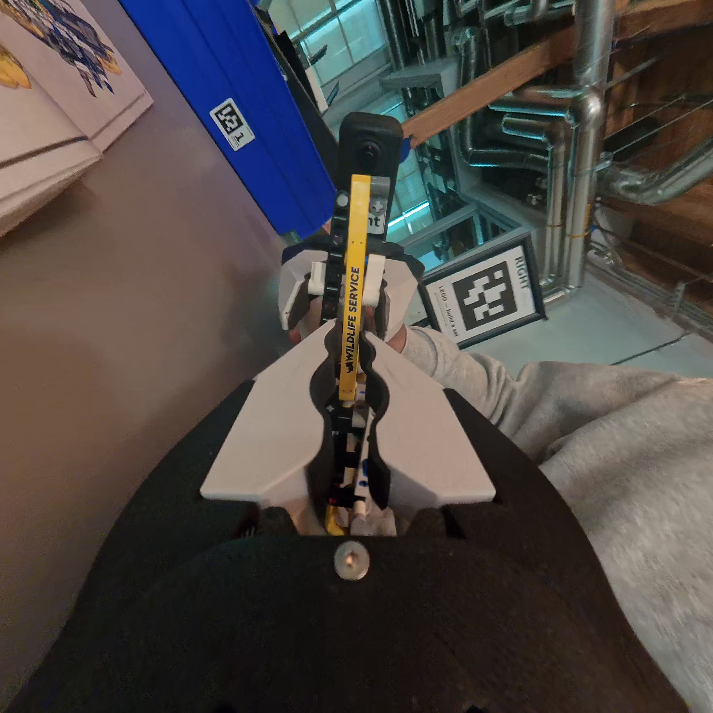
**Question:** the spot at (368, 11) further than 780cm from cam
(Y/N)
**Answer:** N

**Question:** What's the camera depth reading for the spot at (260, 303)? No need to be exact.
**Answer:** 26cm

**Question:** So how far is the spot at (217, 391) from the black-and-yellow lego assembly at (353, 308)? No need to be exact.
**Answer:** 9cm

**Question:** I'd like to know how much farther the spot at (652, 274) is than the black-and-yellow lego assembly at (353, 308) from where the camera is. No need to be exact.
**Answer:** 260cm

**Question:** Pick the nearer of the spot at (457, 113) and the spot at (627, 390).
**Answer:** the spot at (627, 390)

**Question:** Please compare the spot at (217, 391) and the spot at (160, 505) and say which is nearer to the camera.
**Answer:** the spot at (160, 505)

